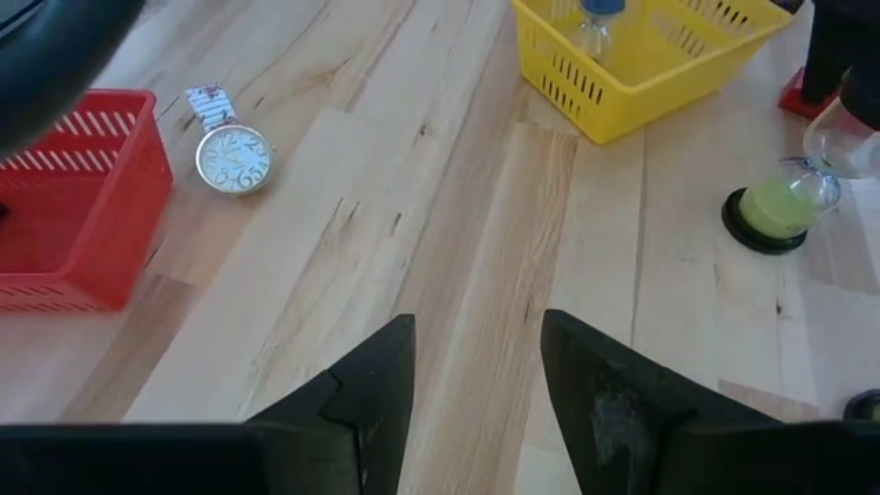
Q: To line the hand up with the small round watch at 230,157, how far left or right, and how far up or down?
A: 13.2 cm to the left / 2.0 cm up
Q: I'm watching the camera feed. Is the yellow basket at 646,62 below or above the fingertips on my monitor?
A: Above
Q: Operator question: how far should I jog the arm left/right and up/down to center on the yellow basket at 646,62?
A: 15.0 cm to the right / 7.7 cm up
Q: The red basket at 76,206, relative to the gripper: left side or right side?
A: Left
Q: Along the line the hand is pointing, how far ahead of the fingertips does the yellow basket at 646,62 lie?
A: 28.3 cm
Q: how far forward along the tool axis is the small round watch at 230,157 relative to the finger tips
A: 16.0 cm
